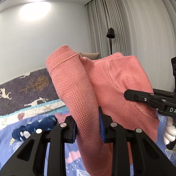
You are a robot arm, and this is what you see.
The depth of the coral pique garment @ x=103, y=84 is 0.14 metres.
Taking depth into account, point x=57, y=27 and the coral pique garment @ x=103, y=84 are 1.58 metres apart.
The image puts point x=130, y=51 at a depth of 1.02 metres.
In this image, the depth of point x=39, y=125 is roughly 0.40 metres.
Measured point to point, point x=130, y=51 and point x=108, y=75 are 1.18 metres apart.
The offset in depth of point x=52, y=42 relative to point x=135, y=82 is 1.05 metres.
Measured from the camera, point x=57, y=27 is 1.15 metres away.
